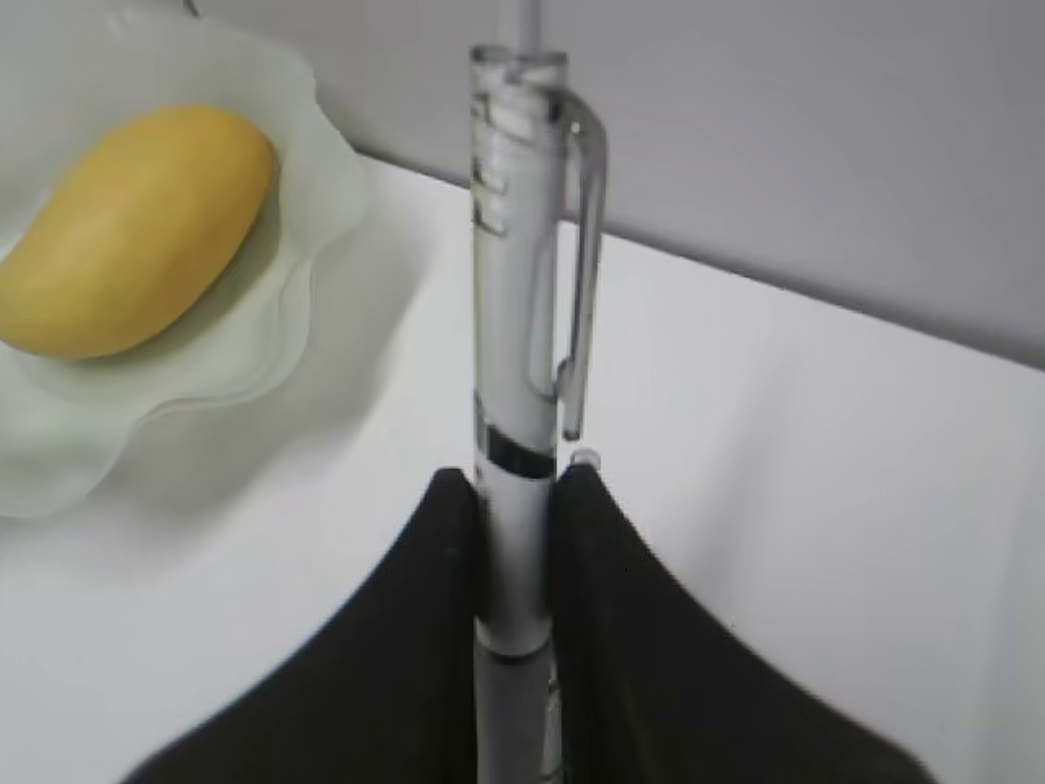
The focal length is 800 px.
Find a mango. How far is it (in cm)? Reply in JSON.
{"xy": [139, 227], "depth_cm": 29.0}
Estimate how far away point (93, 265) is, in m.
0.283
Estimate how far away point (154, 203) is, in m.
0.294
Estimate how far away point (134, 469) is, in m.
0.287
